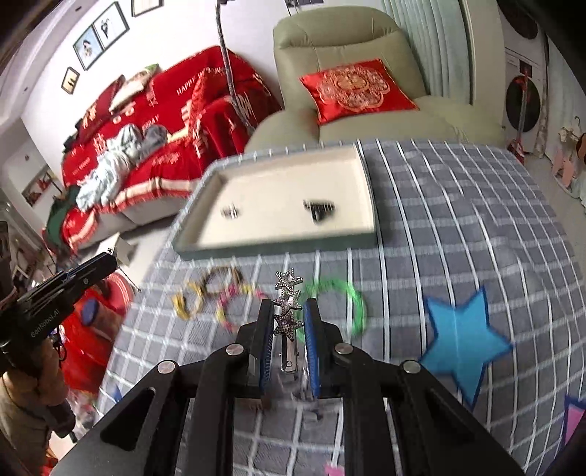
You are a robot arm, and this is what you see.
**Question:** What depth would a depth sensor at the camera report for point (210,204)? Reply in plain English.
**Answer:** Point (210,204) sits about 0.414 meters away.

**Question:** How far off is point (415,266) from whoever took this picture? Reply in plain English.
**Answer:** Depth: 0.230 meters.

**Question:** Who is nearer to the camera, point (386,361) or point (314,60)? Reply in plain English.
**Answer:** Point (386,361) is nearer.

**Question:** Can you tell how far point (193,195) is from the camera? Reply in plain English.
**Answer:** About 0.462 meters from the camera.

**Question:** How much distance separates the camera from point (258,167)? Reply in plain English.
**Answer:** Estimated at 0.425 meters.

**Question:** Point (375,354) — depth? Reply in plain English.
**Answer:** Roughly 0.188 meters.

